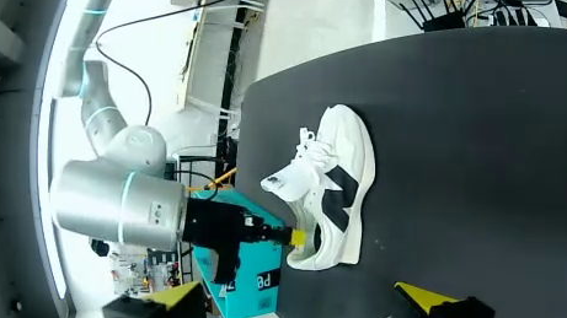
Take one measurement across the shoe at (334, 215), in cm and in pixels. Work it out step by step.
Physical span ≈ 25.6 cm
Edge pixels: (304, 128), (351, 264)
Span in the image = √((351 - 304)² + (264 - 128)²) = 144 px
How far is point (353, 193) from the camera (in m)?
0.41
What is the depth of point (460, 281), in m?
0.29
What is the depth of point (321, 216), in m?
0.40
